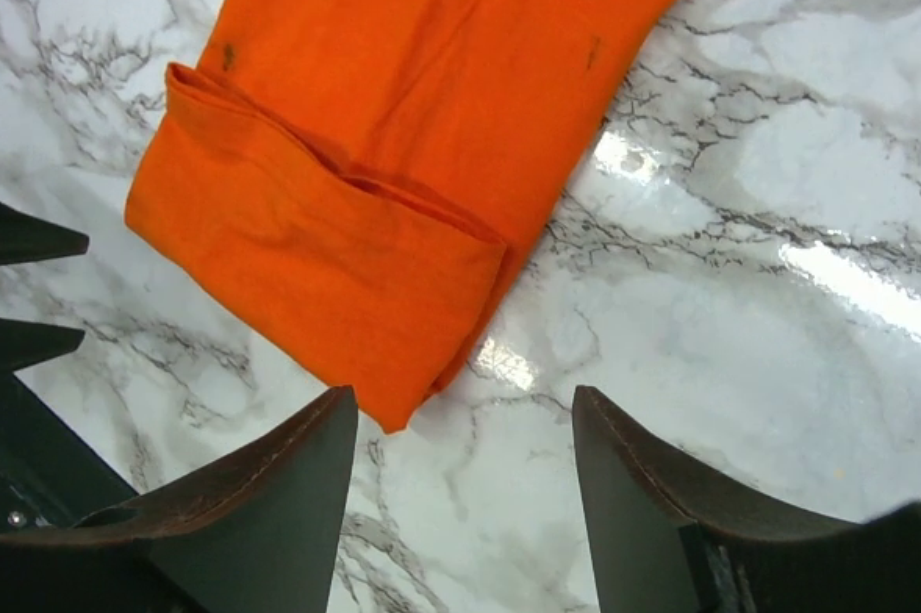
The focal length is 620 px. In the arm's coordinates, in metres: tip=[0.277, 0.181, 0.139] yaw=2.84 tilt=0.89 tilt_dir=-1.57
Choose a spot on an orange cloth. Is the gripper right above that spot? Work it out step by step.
Orange cloth: at (363, 154)
Spot straight below the gripper: (572, 355)
Gap right in the picture ≈ -0.092 m
Gap up in the picture ≈ 0.092 m
Picture right, in the arm's axes = (cos(yaw), sin(yaw)) = (cos(2.84), sin(2.84)) = (-0.955, 0.297)
Picture up, in the arm's axes = (-sin(yaw), cos(yaw)) = (-0.297, -0.955)
Move = gap right × picture right + gap up × picture up = -0.092 × (-0.955, 0.297) + 0.092 × (-0.297, -0.955) = (0.061, -0.115) m
Target = tip + move = (0.277, 0.181) + (0.061, -0.115) = (0.338, 0.066) m
Length of the move = √(0.061² + (-0.115)²) = 0.130 m
Lined up (within 0.02 m)? 0.130 ≥ 0.02, so no
